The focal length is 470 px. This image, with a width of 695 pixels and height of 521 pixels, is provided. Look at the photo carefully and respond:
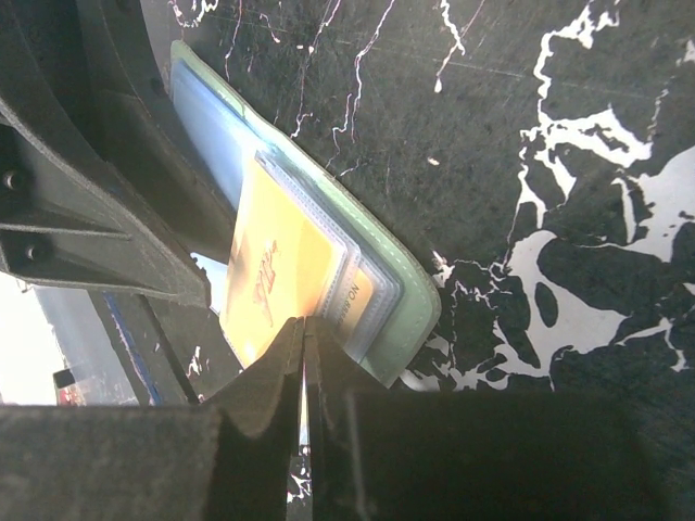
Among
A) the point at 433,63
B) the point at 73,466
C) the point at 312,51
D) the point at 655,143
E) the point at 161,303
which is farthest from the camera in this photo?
the point at 161,303

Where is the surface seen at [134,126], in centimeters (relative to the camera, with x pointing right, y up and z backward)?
(-8.2, 5.2, -17.5)

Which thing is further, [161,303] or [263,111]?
[161,303]

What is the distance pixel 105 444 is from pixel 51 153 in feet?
0.468

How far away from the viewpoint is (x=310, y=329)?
0.432 feet

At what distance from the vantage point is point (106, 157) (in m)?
0.175

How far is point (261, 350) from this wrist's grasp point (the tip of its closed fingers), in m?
0.037

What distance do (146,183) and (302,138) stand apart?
7.0cm

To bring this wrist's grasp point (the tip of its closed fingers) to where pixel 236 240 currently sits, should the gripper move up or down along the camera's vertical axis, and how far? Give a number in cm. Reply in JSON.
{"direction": "up", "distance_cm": 2.7}

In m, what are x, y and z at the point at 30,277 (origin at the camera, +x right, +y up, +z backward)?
(-0.120, -0.006, -0.169)

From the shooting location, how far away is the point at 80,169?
0.482ft

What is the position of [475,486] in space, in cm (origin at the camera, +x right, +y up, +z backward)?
(0.8, -1.4, -3.0)

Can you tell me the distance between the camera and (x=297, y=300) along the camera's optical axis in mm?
155

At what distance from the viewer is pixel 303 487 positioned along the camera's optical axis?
9.1 cm

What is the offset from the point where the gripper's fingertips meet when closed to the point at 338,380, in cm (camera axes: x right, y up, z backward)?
(1.8, -0.4, 5.8)

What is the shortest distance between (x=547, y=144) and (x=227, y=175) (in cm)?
12.0

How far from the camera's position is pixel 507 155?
0.347 ft

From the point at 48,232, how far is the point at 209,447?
181mm

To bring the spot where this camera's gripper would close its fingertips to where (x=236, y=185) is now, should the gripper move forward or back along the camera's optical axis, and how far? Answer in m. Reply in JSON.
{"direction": "forward", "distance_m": 0.030}

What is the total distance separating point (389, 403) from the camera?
34 mm

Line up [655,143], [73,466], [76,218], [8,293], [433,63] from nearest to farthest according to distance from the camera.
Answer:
1. [73,466]
2. [655,143]
3. [433,63]
4. [76,218]
5. [8,293]

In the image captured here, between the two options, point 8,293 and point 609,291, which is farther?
point 8,293

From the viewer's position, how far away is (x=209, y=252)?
0.620 feet

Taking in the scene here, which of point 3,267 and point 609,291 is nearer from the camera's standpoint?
point 609,291

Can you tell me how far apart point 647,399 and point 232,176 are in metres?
0.144

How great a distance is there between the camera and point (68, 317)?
2.046 feet
